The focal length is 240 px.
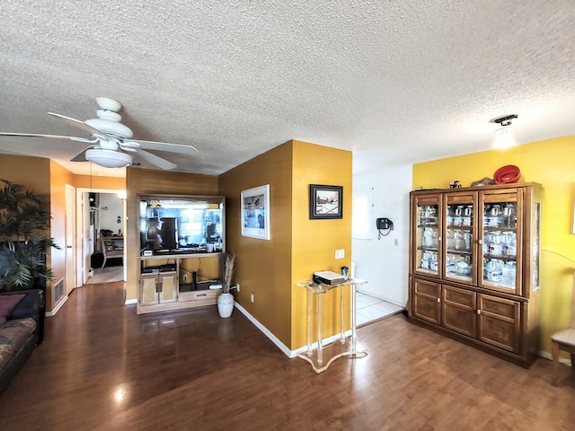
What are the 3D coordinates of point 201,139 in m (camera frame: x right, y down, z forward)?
(-0.96, -0.85, 2.72)

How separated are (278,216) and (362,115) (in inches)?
56.8

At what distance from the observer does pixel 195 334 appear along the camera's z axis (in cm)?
325

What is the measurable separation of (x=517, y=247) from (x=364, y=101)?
7.94 feet

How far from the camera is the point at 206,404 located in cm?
204

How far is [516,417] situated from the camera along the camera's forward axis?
1.92 metres

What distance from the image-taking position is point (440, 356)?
2734 mm

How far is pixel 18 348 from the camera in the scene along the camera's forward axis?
2322mm

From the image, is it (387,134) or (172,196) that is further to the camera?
(172,196)

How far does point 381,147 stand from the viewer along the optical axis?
3047 millimetres

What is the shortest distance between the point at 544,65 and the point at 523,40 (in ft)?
1.18

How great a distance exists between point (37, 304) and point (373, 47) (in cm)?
416

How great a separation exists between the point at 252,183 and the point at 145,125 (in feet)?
5.28

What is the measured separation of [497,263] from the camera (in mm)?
2961

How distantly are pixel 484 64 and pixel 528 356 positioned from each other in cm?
298

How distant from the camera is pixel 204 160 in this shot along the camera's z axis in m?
3.68

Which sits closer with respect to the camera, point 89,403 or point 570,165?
point 89,403

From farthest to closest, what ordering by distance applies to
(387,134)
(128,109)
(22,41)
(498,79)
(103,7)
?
1. (387,134)
2. (128,109)
3. (498,79)
4. (22,41)
5. (103,7)

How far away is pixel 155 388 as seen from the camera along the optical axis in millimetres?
2219

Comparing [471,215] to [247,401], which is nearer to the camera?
[247,401]

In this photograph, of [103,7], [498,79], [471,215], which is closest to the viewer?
[103,7]

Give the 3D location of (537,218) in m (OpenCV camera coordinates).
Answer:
(2.80, 0.04, 2.74)

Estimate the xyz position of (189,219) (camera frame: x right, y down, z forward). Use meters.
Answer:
(-1.70, 0.07, 4.22)
